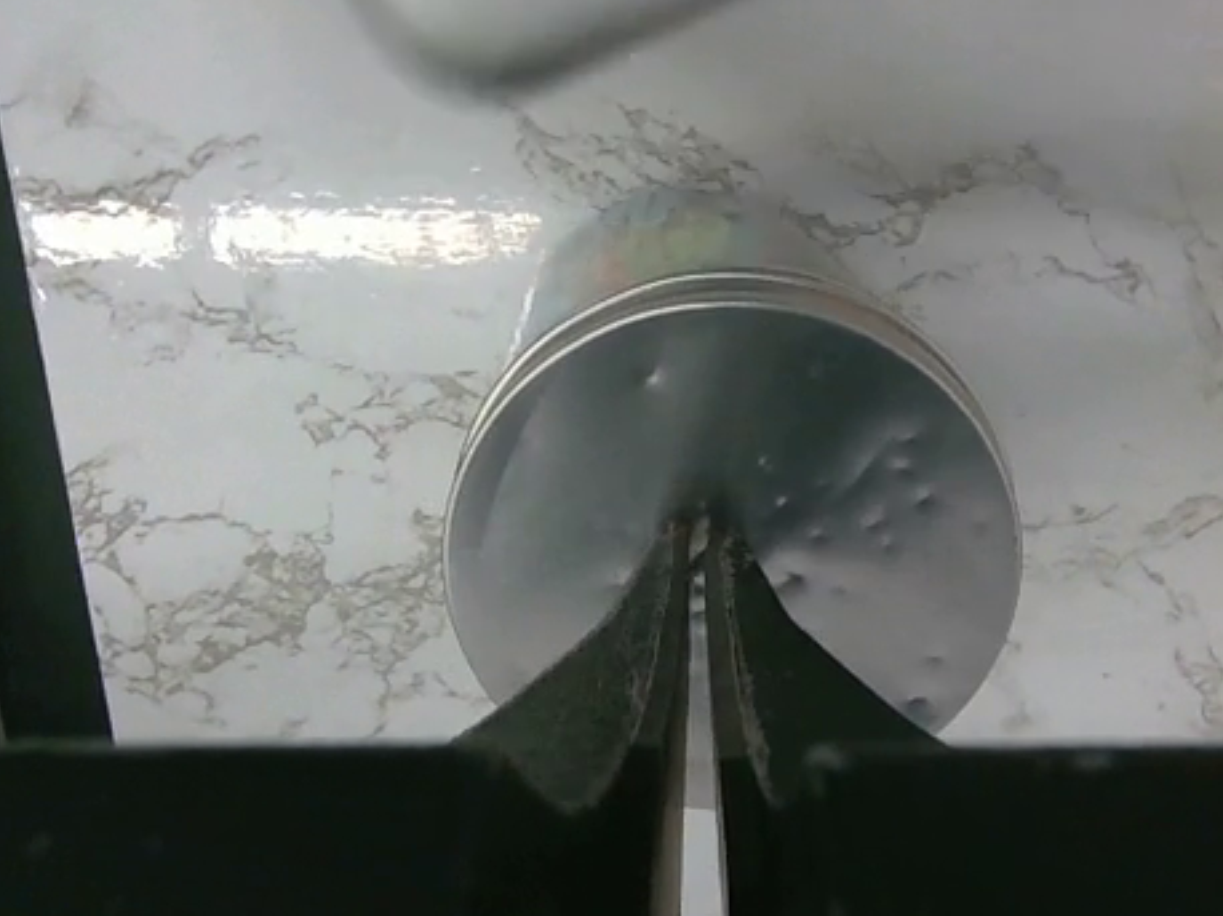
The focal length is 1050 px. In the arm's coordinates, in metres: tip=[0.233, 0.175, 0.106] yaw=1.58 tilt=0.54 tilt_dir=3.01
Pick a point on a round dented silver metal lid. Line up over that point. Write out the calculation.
Round dented silver metal lid: at (842, 444)
Spot straight below the gripper: (663, 362)
Gap right in the image ≈ 0.020 m
Gap up in the image ≈ 0.019 m (measured parallel to the ground, though from here the point appears below the landing spot)
Image right, in the arm's axes = (cos(yaw), sin(yaw)) = (cos(1.58), sin(1.58)) = (-0.009, 1.000)
Image up, in the arm's axes = (-sin(yaw), cos(yaw)) = (-1.000, -0.009)
Move = gap right × image right + gap up × image up = 0.020 × (-0.009, 1.000) + 0.019 × (-1.000, -0.009) = (-0.019, 0.020) m
New position = tip + move = (0.233, 0.175) + (-0.019, 0.020) = (0.214, 0.195) m
Distance to move = √((-0.019)² + 0.020²) = 0.028 m
Lined up to begin with (within 0.02 m)? 0.028 ≥ 0.02, so no
